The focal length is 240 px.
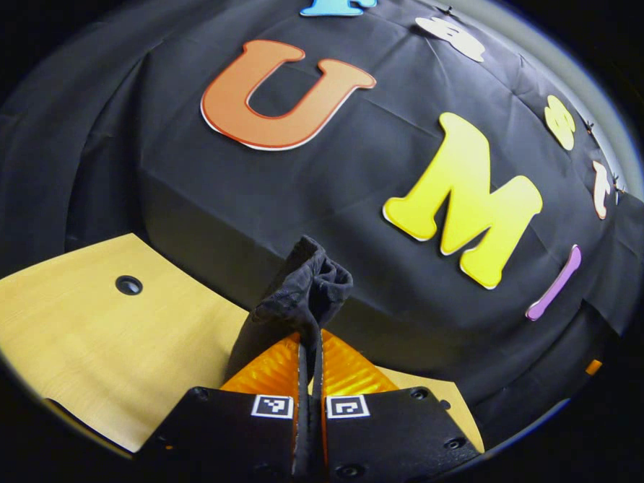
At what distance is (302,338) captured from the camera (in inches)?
4.91

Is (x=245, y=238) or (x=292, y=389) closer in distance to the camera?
(x=292, y=389)

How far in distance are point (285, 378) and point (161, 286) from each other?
41.3cm

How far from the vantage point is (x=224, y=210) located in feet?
1.264

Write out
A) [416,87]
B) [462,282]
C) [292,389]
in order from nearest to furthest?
[292,389]
[416,87]
[462,282]

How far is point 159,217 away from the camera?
1.309ft

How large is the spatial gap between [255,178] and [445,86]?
0.446 meters

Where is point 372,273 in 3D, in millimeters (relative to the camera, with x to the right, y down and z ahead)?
(93, 68, 415)

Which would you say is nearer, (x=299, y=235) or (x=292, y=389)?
(x=292, y=389)

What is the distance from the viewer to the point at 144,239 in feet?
1.454

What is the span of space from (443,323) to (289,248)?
1.271 ft

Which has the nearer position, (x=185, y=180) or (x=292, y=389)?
(x=292, y=389)

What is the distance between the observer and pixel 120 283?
290mm

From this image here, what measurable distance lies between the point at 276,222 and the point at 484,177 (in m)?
0.421

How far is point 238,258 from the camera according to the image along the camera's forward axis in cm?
41.5

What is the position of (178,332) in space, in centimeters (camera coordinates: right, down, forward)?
(-23.1, 16.9, 29.6)

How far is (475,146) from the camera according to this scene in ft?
1.154

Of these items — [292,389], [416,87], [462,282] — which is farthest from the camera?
[462,282]

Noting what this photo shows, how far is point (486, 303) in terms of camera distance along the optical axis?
0.426 metres

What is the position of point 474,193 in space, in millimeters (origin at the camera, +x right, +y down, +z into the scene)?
(298, -105, 370)

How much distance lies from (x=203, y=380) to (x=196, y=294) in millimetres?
224

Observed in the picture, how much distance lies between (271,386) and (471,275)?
468mm

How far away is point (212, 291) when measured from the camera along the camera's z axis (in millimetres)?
458
